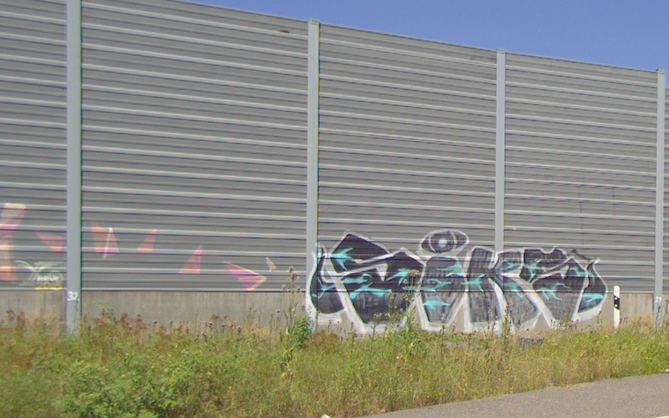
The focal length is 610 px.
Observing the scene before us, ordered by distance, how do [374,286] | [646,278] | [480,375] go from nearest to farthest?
[480,375]
[374,286]
[646,278]

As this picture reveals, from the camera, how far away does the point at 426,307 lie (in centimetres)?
1229

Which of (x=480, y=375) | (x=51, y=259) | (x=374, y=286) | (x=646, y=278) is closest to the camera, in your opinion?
(x=480, y=375)

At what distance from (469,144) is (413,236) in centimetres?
228

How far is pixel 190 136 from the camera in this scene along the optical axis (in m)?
11.6

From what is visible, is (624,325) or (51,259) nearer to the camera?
(51,259)

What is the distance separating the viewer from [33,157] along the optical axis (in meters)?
11.1

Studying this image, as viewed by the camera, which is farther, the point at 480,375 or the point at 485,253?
the point at 485,253

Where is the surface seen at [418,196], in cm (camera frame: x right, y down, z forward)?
(173, -26, 1242)

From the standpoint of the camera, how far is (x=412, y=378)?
23.2 feet

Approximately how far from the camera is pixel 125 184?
37.4ft

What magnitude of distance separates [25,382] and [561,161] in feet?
36.0

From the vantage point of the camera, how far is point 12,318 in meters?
9.98

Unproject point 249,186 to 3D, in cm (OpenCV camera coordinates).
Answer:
(-152, -39, 1179)

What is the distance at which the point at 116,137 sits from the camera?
11393mm

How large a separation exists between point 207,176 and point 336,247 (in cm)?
264

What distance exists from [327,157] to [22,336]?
5.75m

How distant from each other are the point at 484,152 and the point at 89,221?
24.9 feet

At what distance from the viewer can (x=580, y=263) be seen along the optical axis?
42.4 feet

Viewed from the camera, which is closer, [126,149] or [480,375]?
[480,375]

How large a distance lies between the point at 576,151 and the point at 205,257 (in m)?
8.11

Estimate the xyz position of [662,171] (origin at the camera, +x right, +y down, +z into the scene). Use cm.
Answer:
(763, -90, 1337)

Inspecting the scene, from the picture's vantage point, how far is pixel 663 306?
11.9 m
